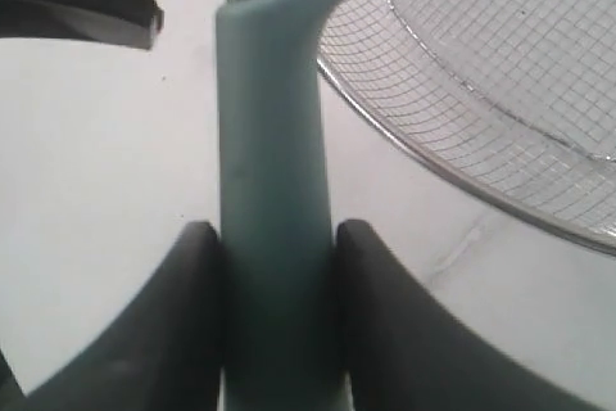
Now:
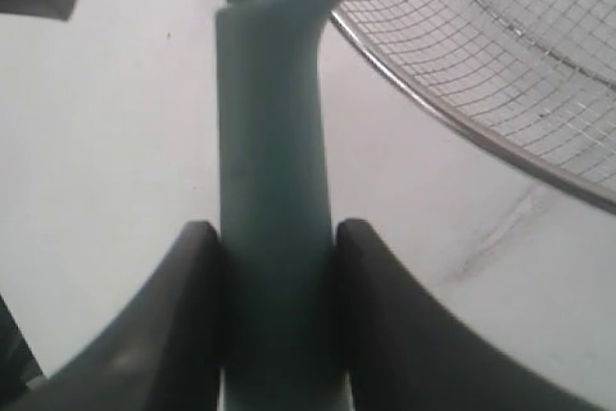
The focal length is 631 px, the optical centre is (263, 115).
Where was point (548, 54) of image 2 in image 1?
[494, 106]
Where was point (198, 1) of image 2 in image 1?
[192, 50]
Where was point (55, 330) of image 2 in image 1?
[39, 351]
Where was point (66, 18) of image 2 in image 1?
[148, 48]
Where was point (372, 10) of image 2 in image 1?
[351, 63]
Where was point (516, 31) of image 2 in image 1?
[468, 87]
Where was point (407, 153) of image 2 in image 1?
[376, 187]
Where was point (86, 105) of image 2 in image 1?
[81, 139]
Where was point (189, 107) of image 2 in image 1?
[180, 143]
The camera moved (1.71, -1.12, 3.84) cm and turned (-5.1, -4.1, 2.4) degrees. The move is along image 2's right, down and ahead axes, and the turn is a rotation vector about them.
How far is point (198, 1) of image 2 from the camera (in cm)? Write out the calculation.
Match in image 1: (192, 50)
Lens distortion: small
With the camera's turn undone = (192, 50) rotated by (5.1, 4.1, -2.4) degrees = (233, -5)
Shift in x = 233 - 198 = 35 px
Pixels from centre = 233 - 263 = -30 px
Depth = (focal length * move right - pixels from centre * move ahead) / shift = (631 * 1.71 - (-30) * 3.84) / 35 = (1079.01 - (-115.2)) / 35 = 1194.21 / 35 = 34.1 cm
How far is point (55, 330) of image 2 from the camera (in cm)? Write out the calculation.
Match in image 1: (39, 351)
Lens distortion: small
With the camera's turn undone = (39, 351) rotated by (5.1, 4.1, -2.4) degrees = (103, 292)
Shift in x = 103 - 55 = 48 px
Pixels from centre = 103 - 263 = -160 px
Depth = (focal length * move right - pixels from centre * move ahead) / shift = (631 * 1.71 - (-160) * 3.84) / 48 = (1079.01 - (-614.4)) / 48 = 1693.41 / 48 = 35.3 cm
